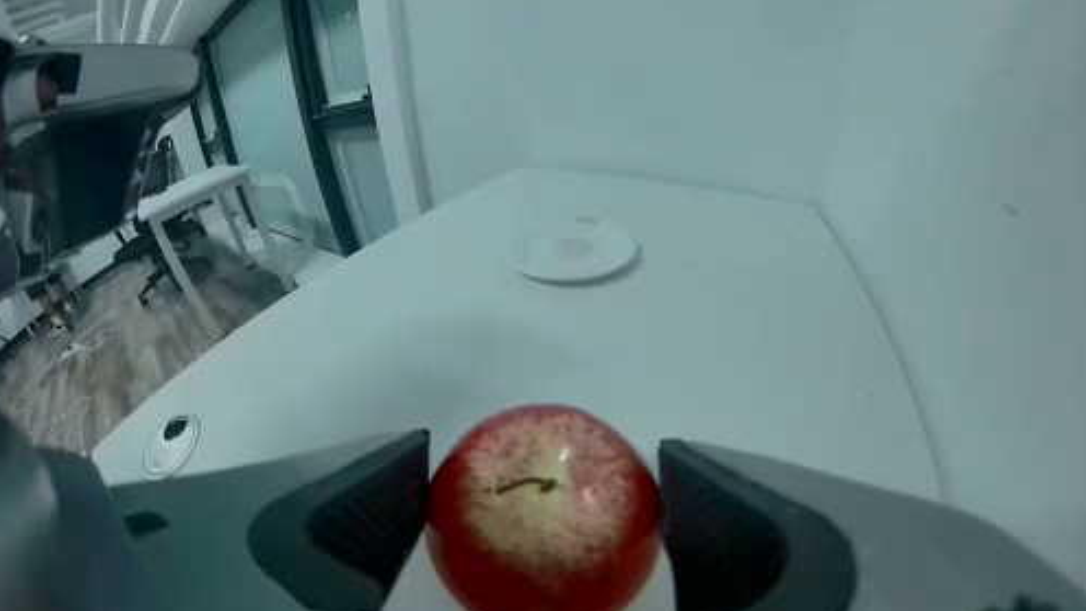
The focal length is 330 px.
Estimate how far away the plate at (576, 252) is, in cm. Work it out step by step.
Real span ≈ 13.8 cm
Edges: (515, 250), (638, 250)
Apparent span = 638 − 515 = 123 px
Depth = focal length × real span / apparent span = 330 × 13.8 / 123 = 37.0 cm
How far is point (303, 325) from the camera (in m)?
0.28
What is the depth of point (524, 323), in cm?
28.2
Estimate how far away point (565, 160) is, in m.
0.67
